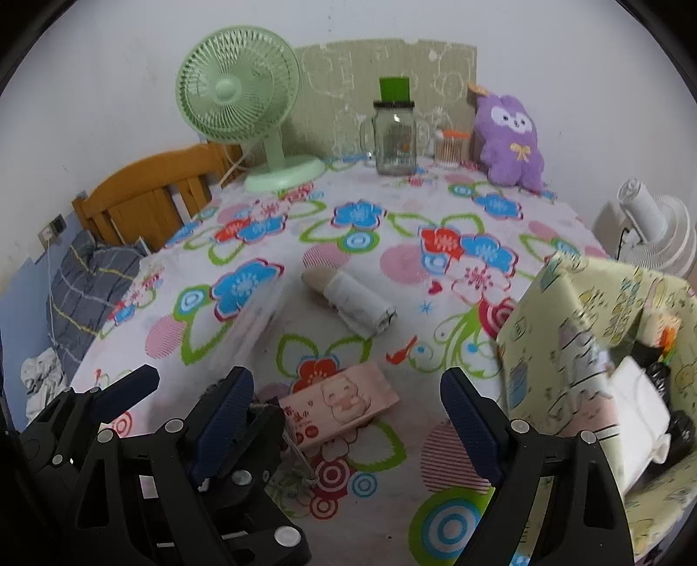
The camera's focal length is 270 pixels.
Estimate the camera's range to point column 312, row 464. about 15 cm
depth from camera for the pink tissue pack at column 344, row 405 about 16 cm
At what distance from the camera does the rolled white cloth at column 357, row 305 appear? about 21 cm
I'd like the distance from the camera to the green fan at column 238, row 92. about 28 cm
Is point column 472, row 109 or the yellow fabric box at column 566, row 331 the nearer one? the yellow fabric box at column 566, row 331
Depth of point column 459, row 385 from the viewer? about 10 cm
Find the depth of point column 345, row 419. about 16 cm
